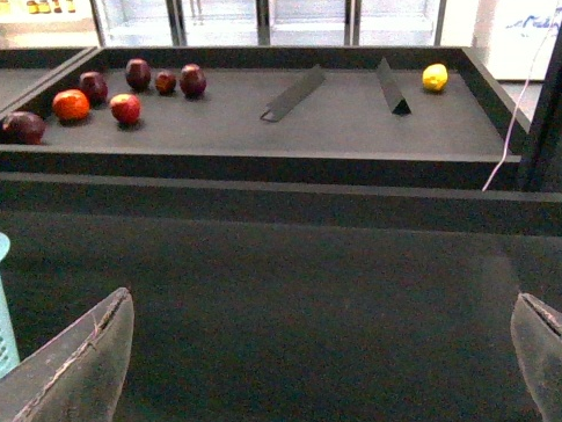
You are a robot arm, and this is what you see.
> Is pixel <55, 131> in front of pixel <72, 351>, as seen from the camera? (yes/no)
No
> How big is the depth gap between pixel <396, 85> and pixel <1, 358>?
Just about 65.9cm.
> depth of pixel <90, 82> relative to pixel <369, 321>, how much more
Around 59.0cm, I think.
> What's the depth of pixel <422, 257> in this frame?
It's 70.9cm away.
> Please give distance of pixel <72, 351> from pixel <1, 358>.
Estimated: 51.4cm.
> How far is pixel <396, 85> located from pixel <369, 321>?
Roughly 73.7cm in a straight line.
